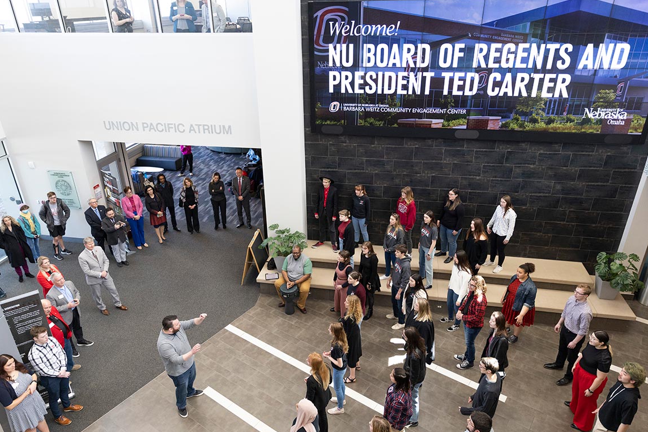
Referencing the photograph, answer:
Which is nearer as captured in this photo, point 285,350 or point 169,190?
point 285,350

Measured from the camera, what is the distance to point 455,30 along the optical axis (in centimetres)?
711

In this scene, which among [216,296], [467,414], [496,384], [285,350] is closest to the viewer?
[496,384]

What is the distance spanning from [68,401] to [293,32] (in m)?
6.27

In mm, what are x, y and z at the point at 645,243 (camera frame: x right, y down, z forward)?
(5548, 480, 7719)

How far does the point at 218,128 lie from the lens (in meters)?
8.61

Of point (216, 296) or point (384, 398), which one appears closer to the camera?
point (384, 398)

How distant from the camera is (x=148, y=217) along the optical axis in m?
11.1

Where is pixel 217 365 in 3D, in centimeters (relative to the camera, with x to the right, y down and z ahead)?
(-156, 219, 651)

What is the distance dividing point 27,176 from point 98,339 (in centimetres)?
499

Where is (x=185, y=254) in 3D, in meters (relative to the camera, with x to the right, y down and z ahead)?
(-2.99, 0.83, 9.58)

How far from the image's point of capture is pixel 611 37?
6.74 meters

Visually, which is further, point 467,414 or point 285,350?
point 285,350

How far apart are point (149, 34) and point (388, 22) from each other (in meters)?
4.39

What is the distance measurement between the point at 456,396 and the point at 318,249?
3.80 meters

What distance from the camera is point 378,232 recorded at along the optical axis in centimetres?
884

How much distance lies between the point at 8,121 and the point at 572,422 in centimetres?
1148

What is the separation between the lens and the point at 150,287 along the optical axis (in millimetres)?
8405

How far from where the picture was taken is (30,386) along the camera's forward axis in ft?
15.7

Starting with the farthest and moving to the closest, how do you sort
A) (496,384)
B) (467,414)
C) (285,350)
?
1. (285,350)
2. (467,414)
3. (496,384)

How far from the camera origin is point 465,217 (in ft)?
27.2

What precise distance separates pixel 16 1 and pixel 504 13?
898 centimetres

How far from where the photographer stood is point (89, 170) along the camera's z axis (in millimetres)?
9671
